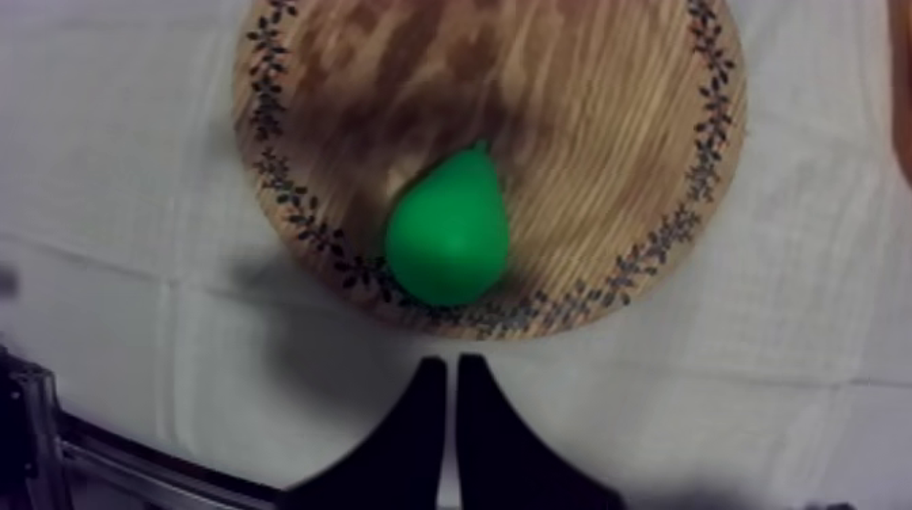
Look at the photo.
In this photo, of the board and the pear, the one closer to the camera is the pear.
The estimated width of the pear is 0.062 m.
